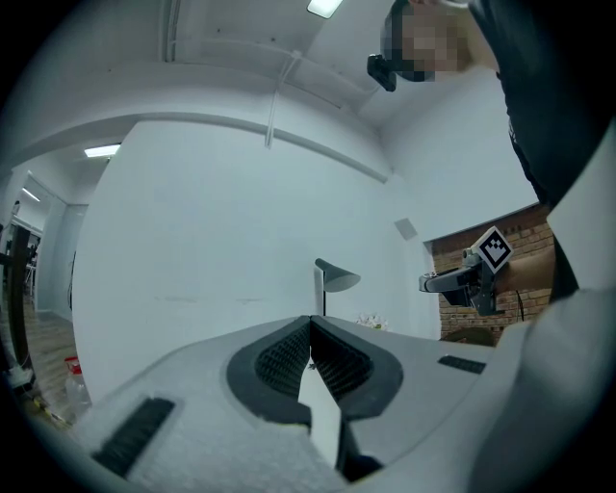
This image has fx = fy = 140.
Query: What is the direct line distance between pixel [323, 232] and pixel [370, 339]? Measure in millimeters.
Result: Roughly 828 mm.
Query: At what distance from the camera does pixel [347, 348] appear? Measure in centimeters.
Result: About 6.9 cm from the camera.
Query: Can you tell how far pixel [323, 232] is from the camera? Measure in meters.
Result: Maybe 0.886 m.
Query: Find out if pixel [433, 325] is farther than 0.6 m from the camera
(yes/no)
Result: Yes
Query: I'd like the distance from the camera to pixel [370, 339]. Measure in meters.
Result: Estimated at 0.071 m.
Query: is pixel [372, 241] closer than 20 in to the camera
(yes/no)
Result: No
